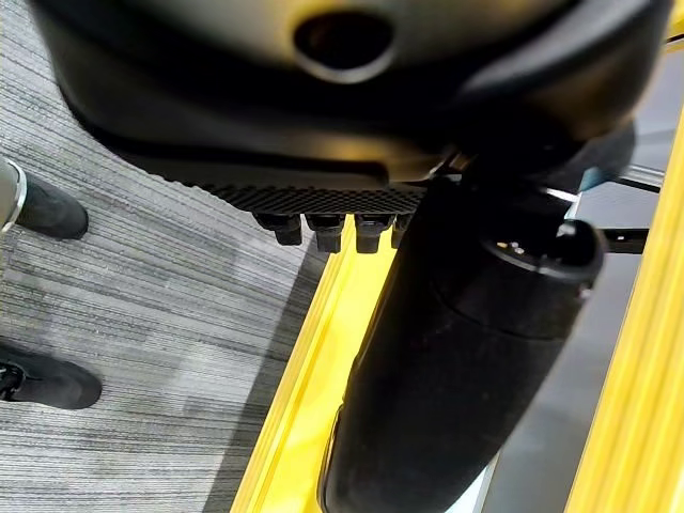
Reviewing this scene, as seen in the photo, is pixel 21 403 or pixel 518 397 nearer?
pixel 518 397

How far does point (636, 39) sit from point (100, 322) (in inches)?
25.20

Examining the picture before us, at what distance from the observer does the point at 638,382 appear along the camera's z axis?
166mm

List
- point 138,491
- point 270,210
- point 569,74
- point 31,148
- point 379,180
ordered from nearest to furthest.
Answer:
point 569,74
point 379,180
point 270,210
point 31,148
point 138,491

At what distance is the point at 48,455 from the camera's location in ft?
1.583

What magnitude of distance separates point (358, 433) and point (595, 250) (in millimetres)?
81

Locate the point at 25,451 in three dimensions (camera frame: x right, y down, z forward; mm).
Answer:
(-487, 267, 465)

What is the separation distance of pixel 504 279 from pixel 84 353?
63.0cm

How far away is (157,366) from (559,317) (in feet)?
2.078

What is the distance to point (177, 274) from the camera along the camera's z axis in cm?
55.1

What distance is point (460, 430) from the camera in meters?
0.087

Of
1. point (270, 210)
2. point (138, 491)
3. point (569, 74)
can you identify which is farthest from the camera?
point (138, 491)

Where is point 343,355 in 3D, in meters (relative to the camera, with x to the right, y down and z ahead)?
(-0.023, 0.144, 0.543)

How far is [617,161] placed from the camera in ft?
0.207

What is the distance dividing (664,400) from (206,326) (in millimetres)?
605

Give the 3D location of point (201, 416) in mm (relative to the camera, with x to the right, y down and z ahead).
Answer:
(-290, 273, 605)

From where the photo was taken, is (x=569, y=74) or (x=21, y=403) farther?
(x=21, y=403)

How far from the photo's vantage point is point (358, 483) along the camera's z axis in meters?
0.105

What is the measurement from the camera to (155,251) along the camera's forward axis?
52.8 centimetres

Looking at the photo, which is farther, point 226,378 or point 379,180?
point 226,378

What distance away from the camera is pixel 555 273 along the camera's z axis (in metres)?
0.066

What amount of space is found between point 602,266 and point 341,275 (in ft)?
1.532

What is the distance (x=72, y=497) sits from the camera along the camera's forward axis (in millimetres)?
506
